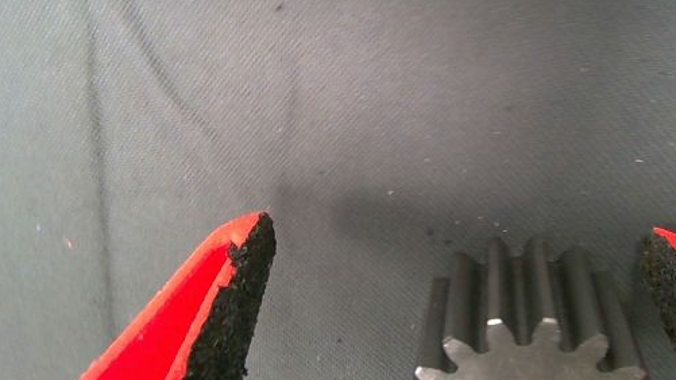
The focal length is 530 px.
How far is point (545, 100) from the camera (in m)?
0.094
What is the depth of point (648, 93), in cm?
9.1
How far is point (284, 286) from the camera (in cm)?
11.5
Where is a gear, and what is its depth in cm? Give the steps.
Location: (529, 351)
Endpoints: (423, 335), (632, 335)
Size in the image = 632 - 423 = 209 px
Real size ≈ 3.3 cm
Depth = focal length × real size / size in the image = 530 × 3.3 / 209 = 8.4 cm
